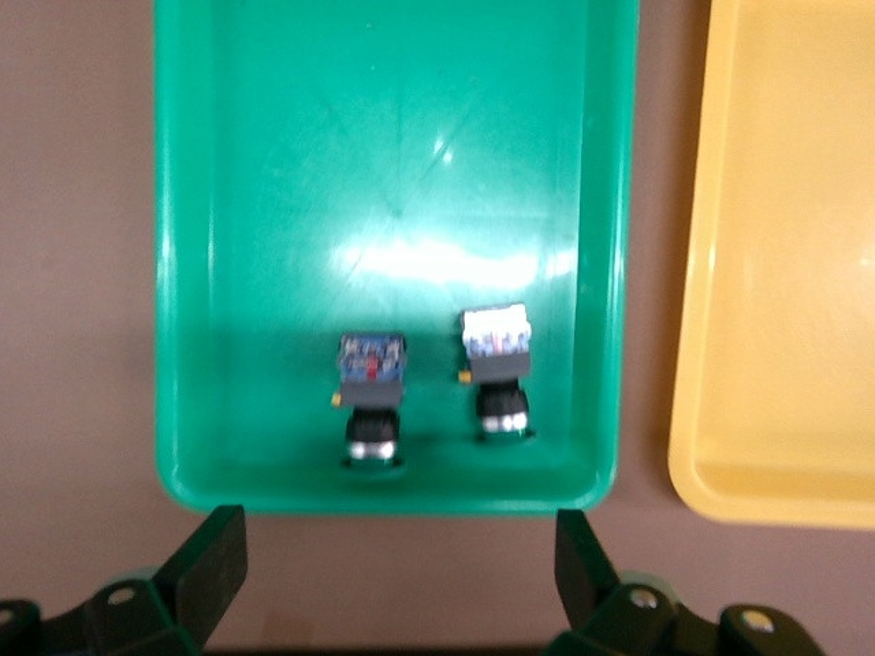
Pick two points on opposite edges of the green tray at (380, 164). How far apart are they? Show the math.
Physical size ≈ 24.7 cm
Edges: (156, 256), (624, 256)
Apparent size = 624 - 156 = 468 px
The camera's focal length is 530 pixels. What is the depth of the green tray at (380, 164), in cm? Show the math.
Distance = focal length * physical size / apparent size = 530 * 24.7 / 468 = 28.0 cm
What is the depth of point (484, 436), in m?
0.294
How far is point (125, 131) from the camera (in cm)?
29.3
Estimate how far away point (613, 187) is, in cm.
28.7
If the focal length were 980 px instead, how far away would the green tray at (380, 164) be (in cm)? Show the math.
Distance = focal length * physical size / apparent size = 980 * 24.7 / 468 = 51.7 cm
